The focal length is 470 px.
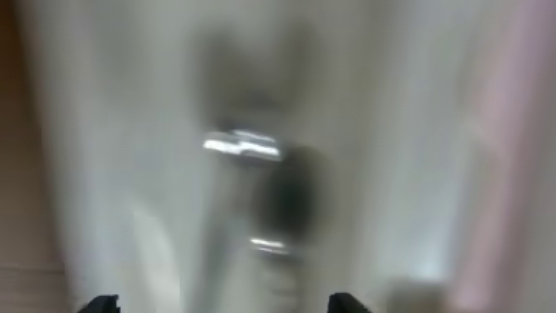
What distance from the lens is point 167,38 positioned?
0.535 feet

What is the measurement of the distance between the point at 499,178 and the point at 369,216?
51mm

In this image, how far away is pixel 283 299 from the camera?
8.33 inches

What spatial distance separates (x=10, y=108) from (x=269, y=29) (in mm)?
105

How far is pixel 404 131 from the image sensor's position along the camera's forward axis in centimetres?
18.1

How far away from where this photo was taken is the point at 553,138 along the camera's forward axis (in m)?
0.172

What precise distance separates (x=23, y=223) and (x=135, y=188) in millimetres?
55

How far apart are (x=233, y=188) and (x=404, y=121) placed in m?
0.070

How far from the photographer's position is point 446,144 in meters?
0.184

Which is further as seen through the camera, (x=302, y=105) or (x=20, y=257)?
(x=20, y=257)

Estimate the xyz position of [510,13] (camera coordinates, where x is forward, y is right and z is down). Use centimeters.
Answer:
(16.4, 7.7, -4.8)

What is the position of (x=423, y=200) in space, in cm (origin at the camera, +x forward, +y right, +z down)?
(19.4, 5.7, 1.8)

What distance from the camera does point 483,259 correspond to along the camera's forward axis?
0.665 feet

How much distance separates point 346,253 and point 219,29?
4.21 inches

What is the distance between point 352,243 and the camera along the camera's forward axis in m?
0.201

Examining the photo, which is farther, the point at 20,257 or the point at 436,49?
the point at 20,257

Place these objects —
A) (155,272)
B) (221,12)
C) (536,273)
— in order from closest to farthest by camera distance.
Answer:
(221,12), (536,273), (155,272)

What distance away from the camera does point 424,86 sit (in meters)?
0.174

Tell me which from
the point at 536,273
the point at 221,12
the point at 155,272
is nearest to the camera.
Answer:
the point at 221,12

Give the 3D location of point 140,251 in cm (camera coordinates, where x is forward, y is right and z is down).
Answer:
(20.0, -6.1, 4.2)

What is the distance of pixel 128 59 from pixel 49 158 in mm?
55

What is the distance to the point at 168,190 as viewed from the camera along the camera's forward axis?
18.8 centimetres

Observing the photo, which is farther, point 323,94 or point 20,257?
point 20,257
